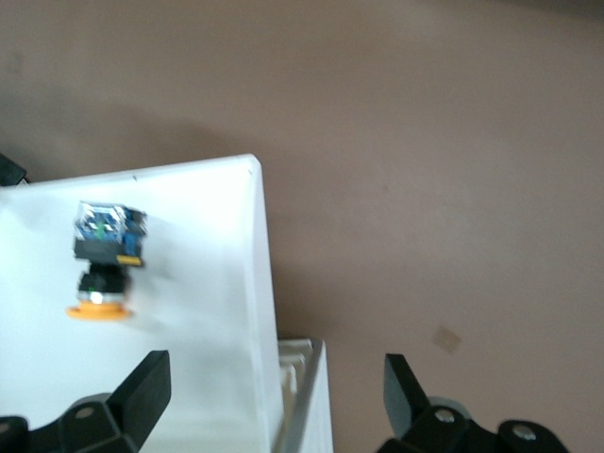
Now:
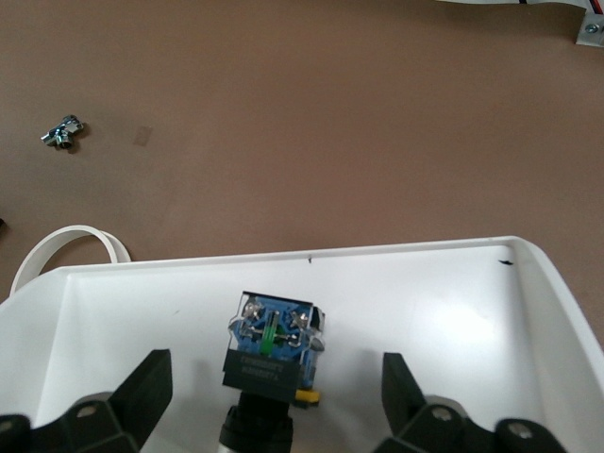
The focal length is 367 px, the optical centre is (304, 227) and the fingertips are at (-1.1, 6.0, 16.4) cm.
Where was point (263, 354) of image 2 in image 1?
[97, 239]
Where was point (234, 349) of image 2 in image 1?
[79, 237]
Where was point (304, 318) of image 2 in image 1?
[121, 216]
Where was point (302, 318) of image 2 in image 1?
[120, 216]
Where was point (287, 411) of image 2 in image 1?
[121, 270]
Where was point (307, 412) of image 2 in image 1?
[140, 270]
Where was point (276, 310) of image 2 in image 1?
[103, 212]
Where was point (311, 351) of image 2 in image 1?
[131, 235]
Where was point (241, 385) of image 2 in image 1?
[86, 257]
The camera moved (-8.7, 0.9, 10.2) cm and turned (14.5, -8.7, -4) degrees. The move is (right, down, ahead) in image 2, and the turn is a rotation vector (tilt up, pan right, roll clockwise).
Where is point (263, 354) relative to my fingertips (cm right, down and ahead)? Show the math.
Match in image 1: (97, 239)
Lens distortion: small
With the camera's turn undone = (97, 239) rotated by (-14.5, 8.7, 4) degrees = (156, 318)
Shift in x = 156 − 263 = -107 px
Pixels from centre = 156 − 304 = -148 px
Depth = (focal length × move right − pixels from centre × move ahead) ÷ shift = (367 × (-8.7) − (-148) × 10.2) ÷ (-107) = (-3192.9 − (-1509.6)) ÷ (-107) = -1683.3 ÷ (-107) = 15.7 cm
Right of the camera = (x − centre x) × depth ÷ focal length = (263 − 304) × 15.7 ÷ 367 = -1.8 cm
Down from the camera = (y − centre y) × depth ÷ focal length = (354 − 227) × 15.7 ÷ 367 = 5.4 cm
Offset = (right, down, depth) − fingertips = (-1.8, 5.4, 15.7) − (-1.1, 6.0, 16.4) = (-0.7, -0.6, -0.7) cm
Would the fingertips close on that exact spot? yes
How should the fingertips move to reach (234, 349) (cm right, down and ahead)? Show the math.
Match in image 1: (79, 237)
Lens distortion: small
With the camera's turn undone = (79, 237) rotated by (-14.5, 8.7, 4) degrees = (141, 315)
Shift in x = 141 − 234 = -93 px
Pixels from centre = 141 − 304 = -163 px
Depth = (focal length × move right − pixels from centre × move ahead) ÷ shift = (367 × (-8.7) − (-163) × 10.2) ÷ (-93) = (-3192.9 − (-1662.6)) ÷ (-93) = -1530.3 ÷ (-93) = 16.5 cm
Right of the camera = (x − centre x) × depth ÷ focal length = (234 − 304) × 16.5 ÷ 367 = -3.1 cm
Down from the camera = (y − centre y) × depth ÷ focal length = (349 − 227) × 16.5 ÷ 367 = 5.5 cm
Offset = (right, down, depth) − fingertips = (-3.1, 5.5, 16.5) − (-1.1, 6.0, 16.4) = (-2.0, -0.5, 0.1) cm
Would the fingertips close on that exact spot? maybe
